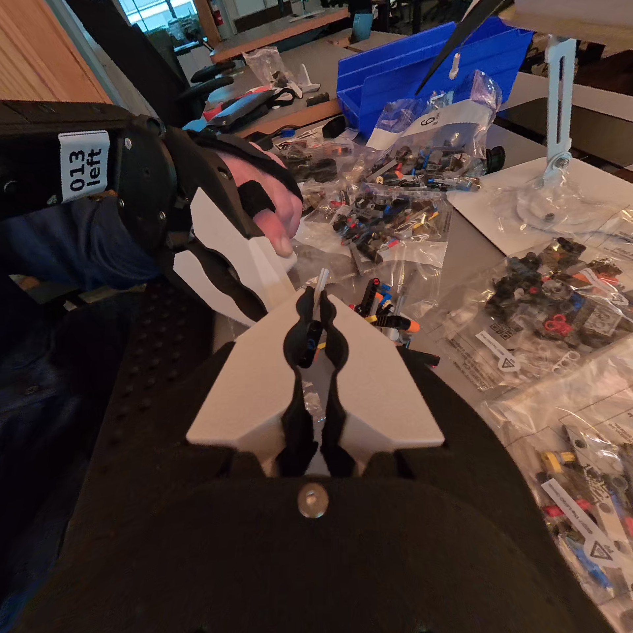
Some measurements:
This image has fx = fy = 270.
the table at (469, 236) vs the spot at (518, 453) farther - The table at (469, 236)
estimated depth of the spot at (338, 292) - 30 cm
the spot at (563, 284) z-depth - 22 cm
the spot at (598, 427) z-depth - 17 cm
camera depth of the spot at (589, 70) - 165 cm
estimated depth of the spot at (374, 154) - 44 cm
